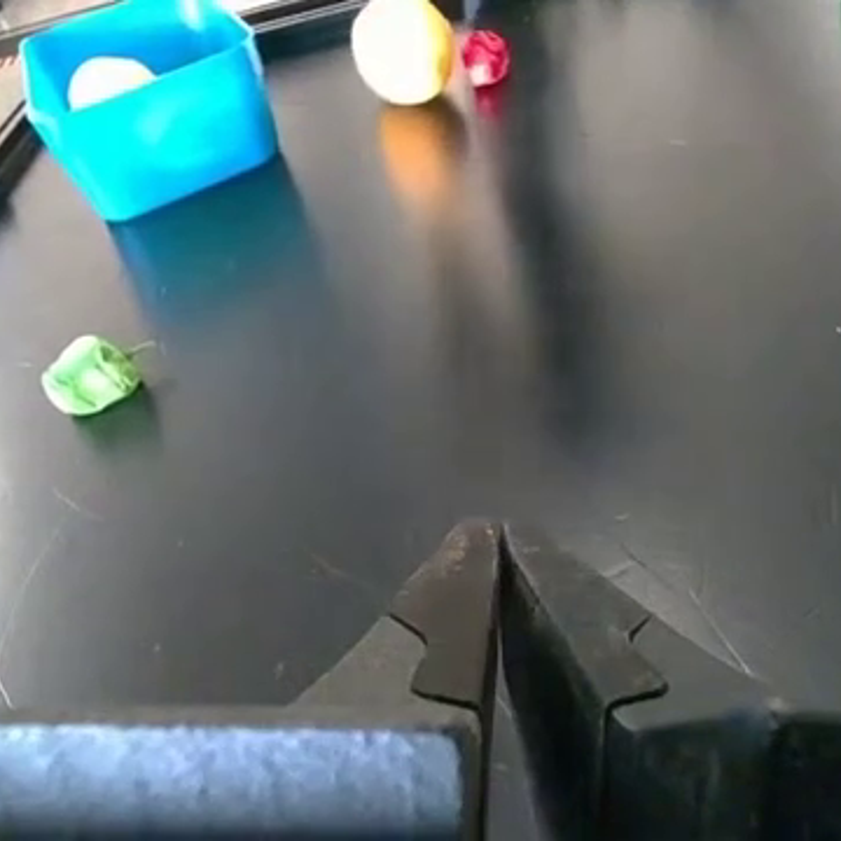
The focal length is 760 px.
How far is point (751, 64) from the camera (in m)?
0.384
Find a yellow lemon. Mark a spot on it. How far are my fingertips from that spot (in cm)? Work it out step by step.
Where the fingertips would meet: pixel (502, 559), depth ≈ 11.0 cm
Yellow lemon: pixel (405, 38), depth ≈ 41.6 cm
Ahead = object depth - fingertip depth = 41.6 - 11.0 = 30.6 cm
Right of the fingertips ≈ -2.5 cm
Down from the fingertips ≈ -23.3 cm
Distance = √(ahead² + right² + down²) = √(30.6² + (-2.5)² + (-23.3)²) = 38.5 cm
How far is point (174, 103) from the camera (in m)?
0.386
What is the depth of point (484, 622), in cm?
7.3
